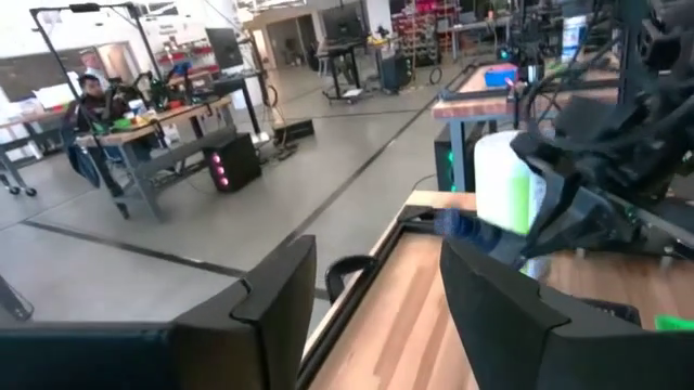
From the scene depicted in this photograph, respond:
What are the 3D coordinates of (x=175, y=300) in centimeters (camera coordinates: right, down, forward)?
(-107.7, 63.8, 216.2)

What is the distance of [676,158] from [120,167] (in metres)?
4.149

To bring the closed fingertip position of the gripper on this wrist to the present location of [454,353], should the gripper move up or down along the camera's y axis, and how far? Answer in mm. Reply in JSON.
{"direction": "down", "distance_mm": 185}

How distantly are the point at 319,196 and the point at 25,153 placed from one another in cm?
506.4

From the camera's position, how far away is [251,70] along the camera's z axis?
15.240 feet

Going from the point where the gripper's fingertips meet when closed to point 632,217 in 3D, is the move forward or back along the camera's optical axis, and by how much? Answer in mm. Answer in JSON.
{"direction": "forward", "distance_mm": 170}

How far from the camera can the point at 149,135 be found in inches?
134.16

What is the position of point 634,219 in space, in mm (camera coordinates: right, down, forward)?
(232, 18, 281)

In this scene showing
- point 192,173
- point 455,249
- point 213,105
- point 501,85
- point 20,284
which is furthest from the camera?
point 192,173

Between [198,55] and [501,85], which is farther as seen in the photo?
[198,55]

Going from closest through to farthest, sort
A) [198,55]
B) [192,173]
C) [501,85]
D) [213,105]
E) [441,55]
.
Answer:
[501,85]
[213,105]
[192,173]
[198,55]
[441,55]

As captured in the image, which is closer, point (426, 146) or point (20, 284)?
point (20, 284)

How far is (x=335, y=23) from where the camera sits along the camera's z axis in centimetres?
566.7

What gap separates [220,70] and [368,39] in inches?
99.76

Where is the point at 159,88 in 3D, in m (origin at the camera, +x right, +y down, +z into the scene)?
(-1.902, -1.101, 3.506)

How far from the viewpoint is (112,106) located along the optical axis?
329.0 centimetres

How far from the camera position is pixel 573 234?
30.4cm

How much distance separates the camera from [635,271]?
1.701ft

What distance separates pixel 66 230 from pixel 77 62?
214.6 centimetres

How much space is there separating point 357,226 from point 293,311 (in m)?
2.488

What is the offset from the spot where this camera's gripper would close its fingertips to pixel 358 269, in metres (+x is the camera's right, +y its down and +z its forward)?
(0.006, 0.107, 0.511)

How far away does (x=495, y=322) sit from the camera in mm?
75

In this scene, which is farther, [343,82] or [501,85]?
[343,82]

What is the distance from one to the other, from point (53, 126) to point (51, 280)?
3.659m

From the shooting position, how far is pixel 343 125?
17.024 feet

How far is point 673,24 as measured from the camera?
0.917ft

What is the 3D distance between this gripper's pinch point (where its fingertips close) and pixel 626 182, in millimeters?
272
